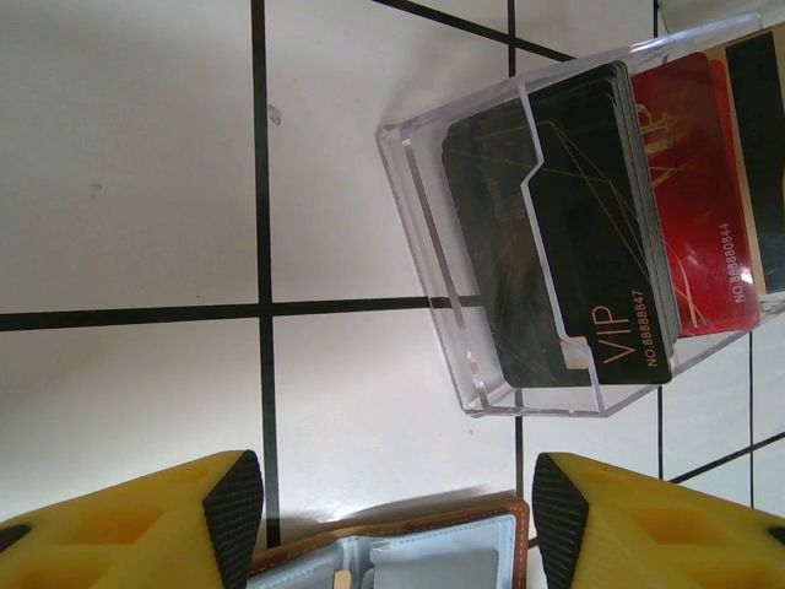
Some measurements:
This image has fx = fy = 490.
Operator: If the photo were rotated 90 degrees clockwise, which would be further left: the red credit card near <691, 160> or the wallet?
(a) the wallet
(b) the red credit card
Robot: a
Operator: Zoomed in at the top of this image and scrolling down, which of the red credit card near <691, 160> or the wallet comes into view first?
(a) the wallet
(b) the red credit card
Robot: b
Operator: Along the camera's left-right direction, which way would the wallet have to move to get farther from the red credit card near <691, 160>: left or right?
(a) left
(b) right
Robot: a
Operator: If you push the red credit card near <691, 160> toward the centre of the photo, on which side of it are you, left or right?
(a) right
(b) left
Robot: a
